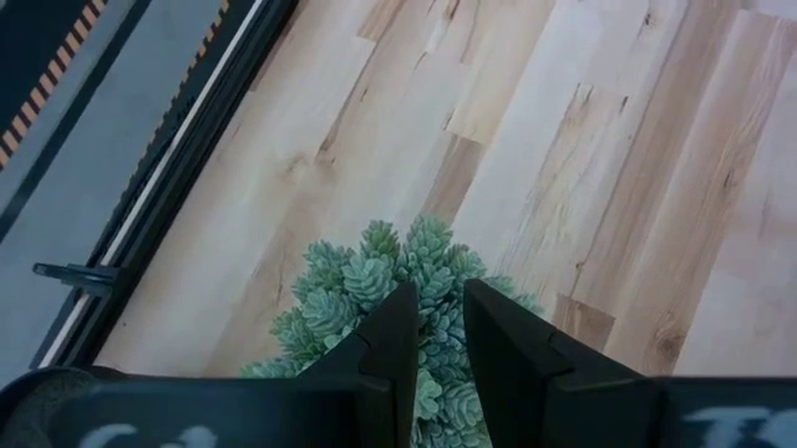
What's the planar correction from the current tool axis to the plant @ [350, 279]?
left by 33 mm, then down by 26 mm

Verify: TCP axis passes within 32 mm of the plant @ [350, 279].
no

